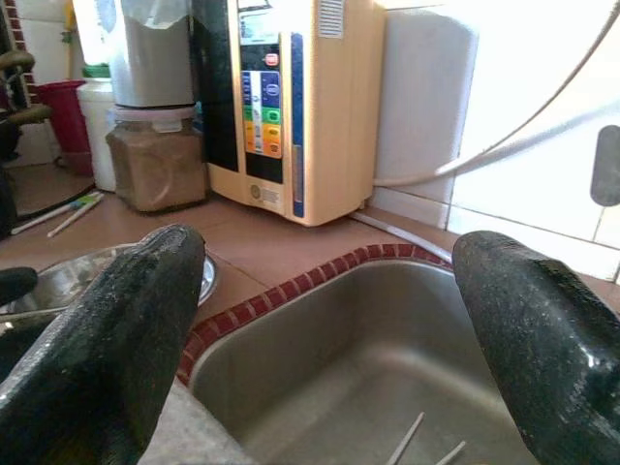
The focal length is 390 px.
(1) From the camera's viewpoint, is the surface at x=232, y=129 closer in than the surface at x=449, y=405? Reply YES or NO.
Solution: NO
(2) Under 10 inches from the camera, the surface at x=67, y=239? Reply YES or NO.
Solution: NO
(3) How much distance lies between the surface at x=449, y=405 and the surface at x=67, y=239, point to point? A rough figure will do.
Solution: approximately 20 inches
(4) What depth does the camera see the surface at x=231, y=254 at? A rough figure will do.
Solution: approximately 18 inches
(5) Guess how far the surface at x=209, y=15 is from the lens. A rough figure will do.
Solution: approximately 20 inches
